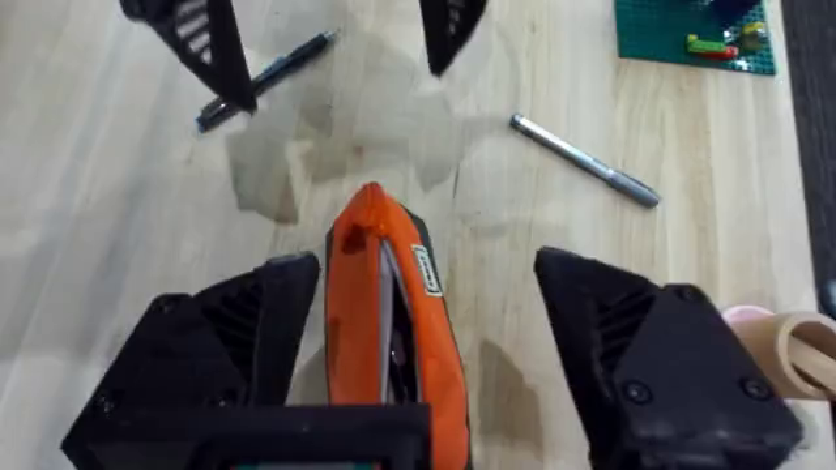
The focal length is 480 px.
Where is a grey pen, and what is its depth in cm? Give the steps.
Location: (619, 180)
Endpoints: (512, 116), (658, 203)
Apparent span = √((658 - 512)² + (203 - 116)²) = 170 px
Actual span ≈ 14.2 cm
Depth = focal length × actual span / apparent span = 480 × 14.2 / 170 = 40.1 cm
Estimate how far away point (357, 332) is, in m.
0.27
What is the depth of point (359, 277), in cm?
28.3
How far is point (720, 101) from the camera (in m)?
0.45
